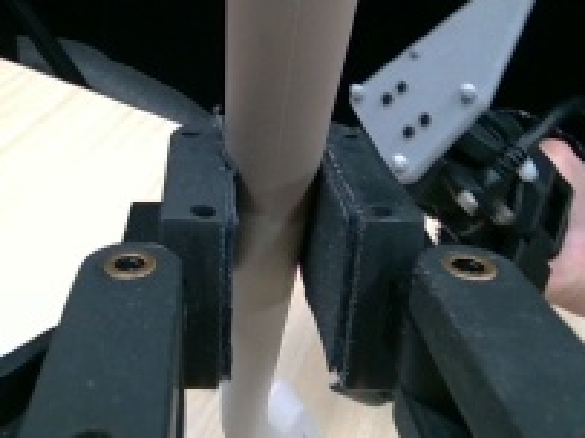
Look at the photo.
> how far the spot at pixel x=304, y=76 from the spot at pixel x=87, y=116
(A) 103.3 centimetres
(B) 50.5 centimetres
B
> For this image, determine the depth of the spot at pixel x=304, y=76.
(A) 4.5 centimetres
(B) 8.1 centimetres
B
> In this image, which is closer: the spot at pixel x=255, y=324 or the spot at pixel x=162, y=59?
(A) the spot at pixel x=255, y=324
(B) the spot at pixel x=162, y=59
A
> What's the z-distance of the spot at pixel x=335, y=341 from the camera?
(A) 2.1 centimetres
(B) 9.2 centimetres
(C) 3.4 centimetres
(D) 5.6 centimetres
B
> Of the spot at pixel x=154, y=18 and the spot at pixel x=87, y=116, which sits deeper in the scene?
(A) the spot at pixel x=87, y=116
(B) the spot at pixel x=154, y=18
B
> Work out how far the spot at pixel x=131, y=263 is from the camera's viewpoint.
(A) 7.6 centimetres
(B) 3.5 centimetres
A
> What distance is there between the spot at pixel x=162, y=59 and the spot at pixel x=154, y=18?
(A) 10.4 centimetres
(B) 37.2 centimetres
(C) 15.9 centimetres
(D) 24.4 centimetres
A
